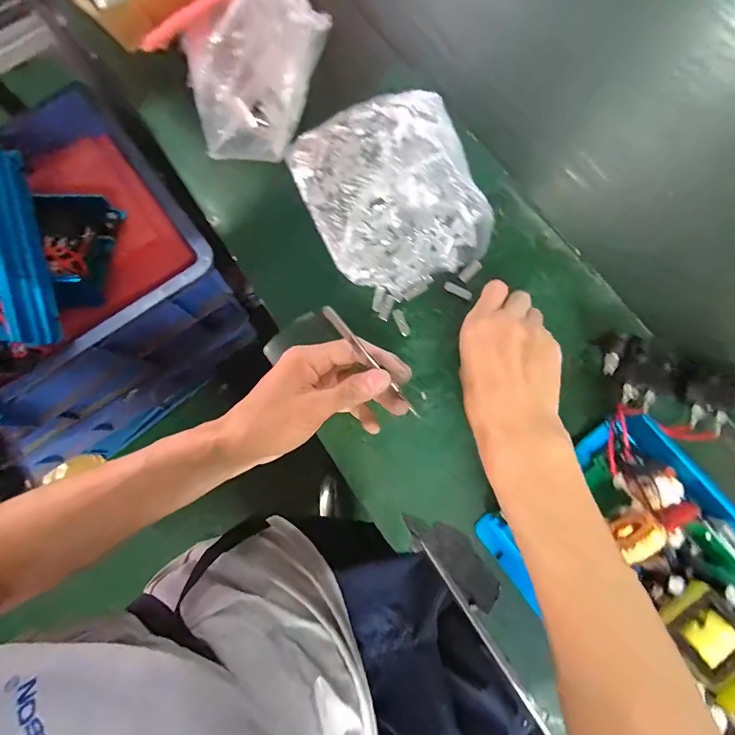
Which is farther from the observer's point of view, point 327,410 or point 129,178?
point 129,178

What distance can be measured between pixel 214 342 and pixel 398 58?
0.897 m

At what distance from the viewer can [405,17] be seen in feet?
3.072

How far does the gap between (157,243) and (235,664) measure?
592 millimetres

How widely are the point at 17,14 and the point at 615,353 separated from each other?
82.0 centimetres

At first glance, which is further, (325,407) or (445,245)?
(445,245)

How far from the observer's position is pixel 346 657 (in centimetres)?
38.0

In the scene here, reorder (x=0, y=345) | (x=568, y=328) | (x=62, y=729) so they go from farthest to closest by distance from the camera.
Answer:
(x=0, y=345)
(x=568, y=328)
(x=62, y=729)

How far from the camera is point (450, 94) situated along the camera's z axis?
1094 mm

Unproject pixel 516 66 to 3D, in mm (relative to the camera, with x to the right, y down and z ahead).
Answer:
(403, -811, 1033)

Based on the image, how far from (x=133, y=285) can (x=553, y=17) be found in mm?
1168

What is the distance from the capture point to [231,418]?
279 millimetres

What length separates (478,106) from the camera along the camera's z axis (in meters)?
1.105

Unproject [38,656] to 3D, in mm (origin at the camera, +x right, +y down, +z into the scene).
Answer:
(-181, 159, 211)

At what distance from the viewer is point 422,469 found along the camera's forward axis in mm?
344

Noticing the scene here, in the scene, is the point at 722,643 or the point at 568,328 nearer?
the point at 722,643

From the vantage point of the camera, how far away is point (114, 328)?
1.762 feet

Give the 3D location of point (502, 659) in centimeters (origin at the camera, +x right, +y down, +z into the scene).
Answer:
(10.8, 23.4, 30.7)

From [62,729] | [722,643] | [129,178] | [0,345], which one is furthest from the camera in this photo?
[129,178]

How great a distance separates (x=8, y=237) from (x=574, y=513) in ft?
2.242

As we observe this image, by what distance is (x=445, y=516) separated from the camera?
335mm

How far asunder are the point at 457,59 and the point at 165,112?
93.0cm

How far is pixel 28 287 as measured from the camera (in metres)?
0.504
